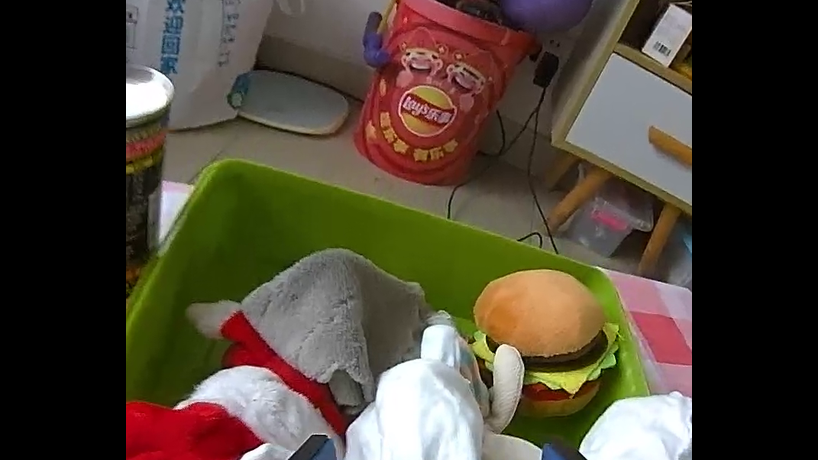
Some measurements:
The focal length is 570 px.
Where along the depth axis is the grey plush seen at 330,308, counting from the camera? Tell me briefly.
Roughly 23 cm from the viewpoint.
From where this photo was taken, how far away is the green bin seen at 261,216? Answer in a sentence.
The camera is 33 cm from the green bin seen at 261,216.
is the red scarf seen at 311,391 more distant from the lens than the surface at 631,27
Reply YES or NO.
NO
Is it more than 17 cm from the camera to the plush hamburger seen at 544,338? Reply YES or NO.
YES
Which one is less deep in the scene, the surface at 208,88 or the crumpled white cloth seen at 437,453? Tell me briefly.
Should be the crumpled white cloth seen at 437,453.
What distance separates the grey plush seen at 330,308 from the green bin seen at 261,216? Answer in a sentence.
It comes to 12 cm.
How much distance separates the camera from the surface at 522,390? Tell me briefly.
Close to 28 cm.
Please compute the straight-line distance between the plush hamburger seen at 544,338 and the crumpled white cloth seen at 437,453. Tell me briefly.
About 11 cm apart.
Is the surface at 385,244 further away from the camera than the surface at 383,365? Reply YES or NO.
YES
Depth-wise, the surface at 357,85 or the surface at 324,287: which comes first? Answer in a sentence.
The surface at 324,287 is closer.
